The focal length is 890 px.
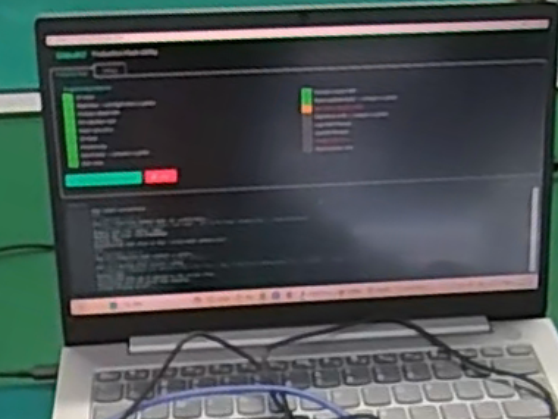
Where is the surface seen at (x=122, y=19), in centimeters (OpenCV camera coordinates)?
(-9.5, -11.4, 54.5)

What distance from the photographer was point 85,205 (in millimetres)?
562

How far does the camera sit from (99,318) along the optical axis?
0.58 meters

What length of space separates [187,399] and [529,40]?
0.31m

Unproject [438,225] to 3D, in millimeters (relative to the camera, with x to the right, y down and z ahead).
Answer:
(107, 11, 598)

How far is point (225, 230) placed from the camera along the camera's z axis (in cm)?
57.8

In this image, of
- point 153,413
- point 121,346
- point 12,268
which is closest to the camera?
point 153,413

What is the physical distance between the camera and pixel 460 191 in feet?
1.96

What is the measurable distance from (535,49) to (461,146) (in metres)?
0.08

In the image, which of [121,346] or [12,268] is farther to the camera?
[12,268]

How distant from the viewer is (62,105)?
55.0 cm

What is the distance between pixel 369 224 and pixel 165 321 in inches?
5.88

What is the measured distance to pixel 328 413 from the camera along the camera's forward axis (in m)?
0.53

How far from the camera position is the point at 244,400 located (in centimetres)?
53.4

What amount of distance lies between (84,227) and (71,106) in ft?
0.25

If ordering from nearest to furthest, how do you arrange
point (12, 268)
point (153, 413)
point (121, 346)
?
point (153, 413) < point (121, 346) < point (12, 268)

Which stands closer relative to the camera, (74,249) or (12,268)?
(74,249)

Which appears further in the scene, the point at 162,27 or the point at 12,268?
the point at 12,268

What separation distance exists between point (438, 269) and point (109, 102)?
0.24 metres

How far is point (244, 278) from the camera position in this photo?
0.59m

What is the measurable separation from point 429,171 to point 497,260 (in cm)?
7.6

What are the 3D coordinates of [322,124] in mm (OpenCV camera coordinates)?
(28, -54, 571)

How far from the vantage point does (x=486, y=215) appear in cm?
59.8
